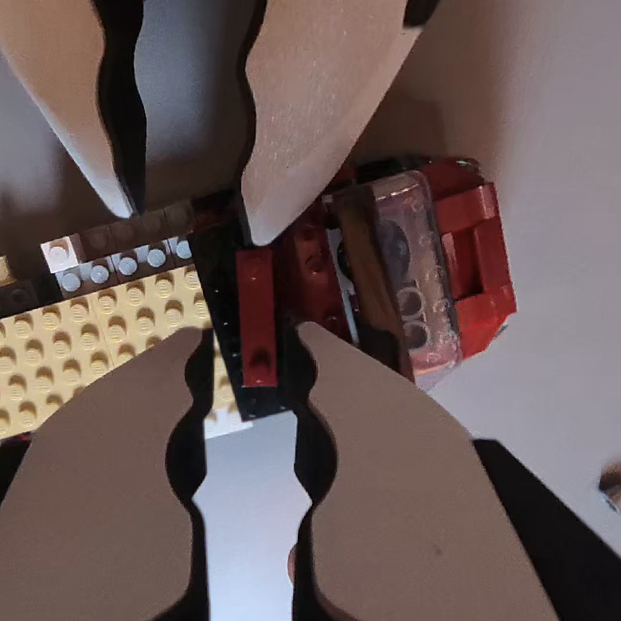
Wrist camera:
more remote of the narrow dark red plate at column 255, row 313 and the spot at column 123, row 273: The spot at column 123, row 273
range to the spot at column 348, row 583: 71 millimetres
the spot at column 329, row 48 or the spot at column 564, row 293 nearer camera: The spot at column 329, row 48
the spot at column 287, row 29 camera distance: 104 millimetres
